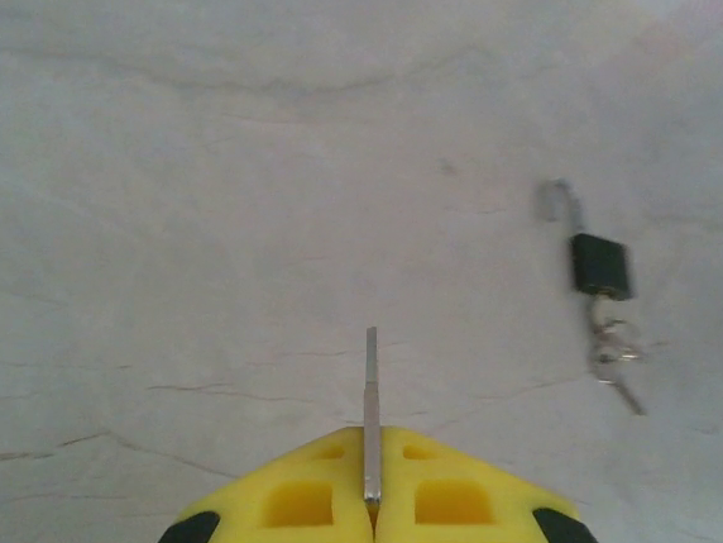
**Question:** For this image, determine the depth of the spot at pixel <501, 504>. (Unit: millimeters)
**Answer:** 64 millimeters.

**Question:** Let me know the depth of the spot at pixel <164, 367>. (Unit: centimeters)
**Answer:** 14.3 centimeters.

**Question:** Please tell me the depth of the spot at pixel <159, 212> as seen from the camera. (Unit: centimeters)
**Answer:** 15.7 centimeters.

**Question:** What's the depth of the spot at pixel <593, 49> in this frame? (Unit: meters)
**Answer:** 0.336 meters.

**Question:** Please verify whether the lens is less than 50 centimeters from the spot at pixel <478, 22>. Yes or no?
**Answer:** Yes.

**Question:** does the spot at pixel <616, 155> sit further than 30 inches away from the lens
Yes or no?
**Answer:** No.

